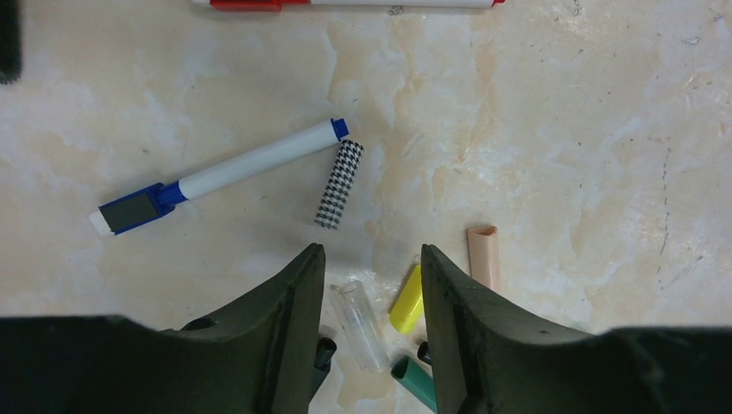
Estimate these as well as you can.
The range from the camera to the point at (176,71) is 14 centimetres.
The range from the camera to the point at (287,177) is 16 centimetres.
The range from the camera to the point at (126,302) is 17 centimetres.
The range from the camera to the point at (53,346) is 3 centimetres.
The range from the camera to the point at (136,75) is 14 centimetres.
The range from the camera to the point at (12,178) is 15 centimetres.
Measured point to point, the point at (12,178) and the point at (136,75) are 7 centimetres apart.
